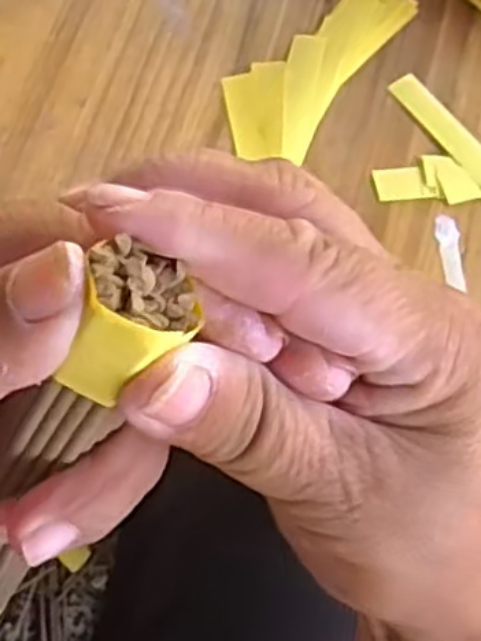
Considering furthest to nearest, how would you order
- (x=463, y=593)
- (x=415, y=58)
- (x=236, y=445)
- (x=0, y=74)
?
(x=415, y=58)
(x=0, y=74)
(x=463, y=593)
(x=236, y=445)

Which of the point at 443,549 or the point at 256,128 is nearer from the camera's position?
the point at 443,549

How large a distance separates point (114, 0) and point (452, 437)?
41.5 centimetres

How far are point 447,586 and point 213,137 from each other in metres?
0.347

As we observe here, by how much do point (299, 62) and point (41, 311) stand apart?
1.321 ft

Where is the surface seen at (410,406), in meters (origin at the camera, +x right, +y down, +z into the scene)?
(0.033, 0.017, 0.176)

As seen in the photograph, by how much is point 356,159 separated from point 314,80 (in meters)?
0.054

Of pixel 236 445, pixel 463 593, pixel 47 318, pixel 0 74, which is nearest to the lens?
pixel 47 318

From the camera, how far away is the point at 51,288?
145 mm

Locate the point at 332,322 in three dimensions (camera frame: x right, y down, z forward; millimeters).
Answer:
(17, 0, 162)

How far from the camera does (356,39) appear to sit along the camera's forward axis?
1.724 feet

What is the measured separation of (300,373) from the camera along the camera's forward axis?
0.170 metres

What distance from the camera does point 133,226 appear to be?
0.505ft

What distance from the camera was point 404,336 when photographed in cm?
16.8

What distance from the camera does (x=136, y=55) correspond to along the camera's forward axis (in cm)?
50.3

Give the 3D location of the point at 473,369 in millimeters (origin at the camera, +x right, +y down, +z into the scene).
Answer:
(45, 9, 177)

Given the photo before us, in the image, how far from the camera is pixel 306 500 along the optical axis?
17.5 centimetres

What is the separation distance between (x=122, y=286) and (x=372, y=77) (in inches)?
16.25

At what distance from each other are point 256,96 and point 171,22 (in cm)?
7.1

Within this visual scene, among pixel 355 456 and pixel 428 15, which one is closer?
pixel 355 456

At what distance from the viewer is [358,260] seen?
0.536ft

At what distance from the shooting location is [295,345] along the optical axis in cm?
17.0
